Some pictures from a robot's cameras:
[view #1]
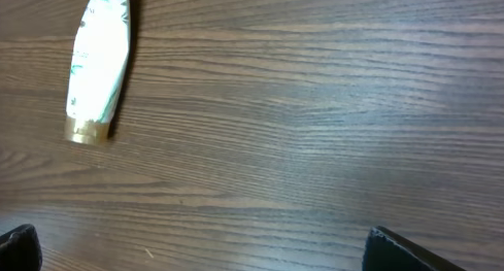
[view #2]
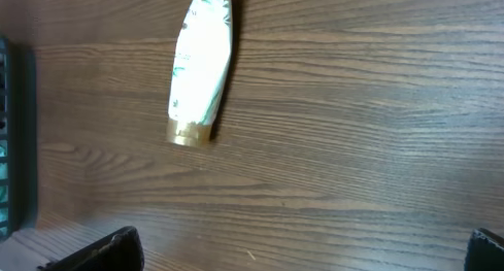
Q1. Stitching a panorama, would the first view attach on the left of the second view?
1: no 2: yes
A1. 1

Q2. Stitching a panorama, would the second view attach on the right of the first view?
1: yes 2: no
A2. 2

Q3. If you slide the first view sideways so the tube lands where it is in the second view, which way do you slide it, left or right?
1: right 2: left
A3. 1

